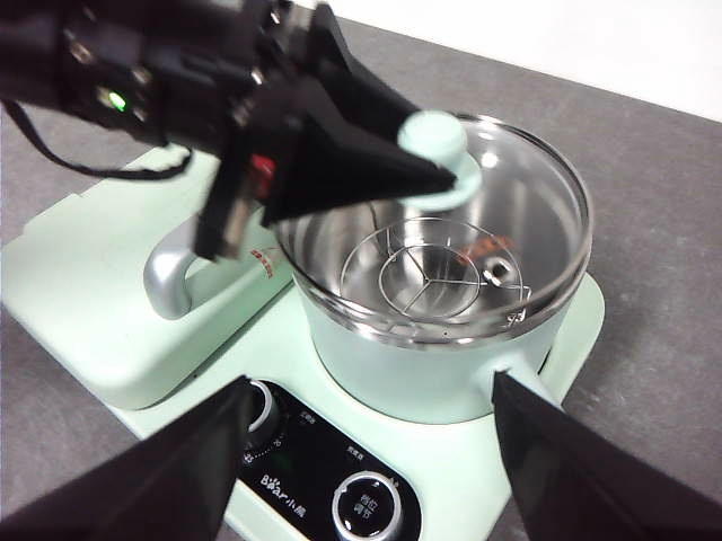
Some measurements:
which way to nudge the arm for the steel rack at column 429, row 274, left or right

Right.

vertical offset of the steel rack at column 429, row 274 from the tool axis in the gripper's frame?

Down: 1.7 in.

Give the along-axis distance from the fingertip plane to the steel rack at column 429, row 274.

About 7.3 in.

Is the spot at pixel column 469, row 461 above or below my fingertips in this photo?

Below.

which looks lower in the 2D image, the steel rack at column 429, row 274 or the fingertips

The fingertips.

